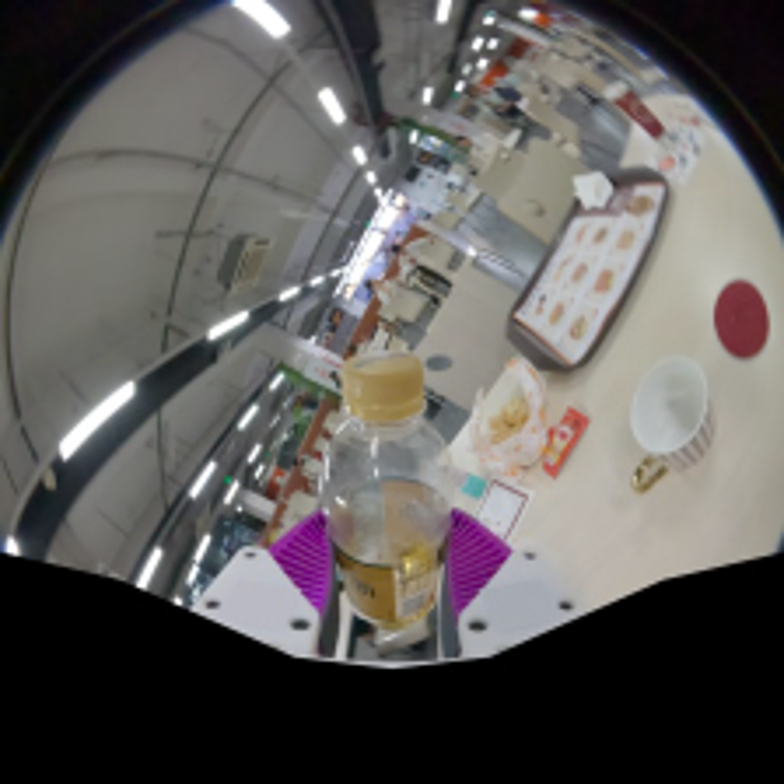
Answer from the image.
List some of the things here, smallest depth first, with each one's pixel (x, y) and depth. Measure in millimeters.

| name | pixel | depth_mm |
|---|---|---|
| red snack packet | [565, 435] | 324 |
| white card | [502, 505] | 379 |
| crumpled white napkin | [593, 190] | 389 |
| food in paper wrapper | [505, 425] | 414 |

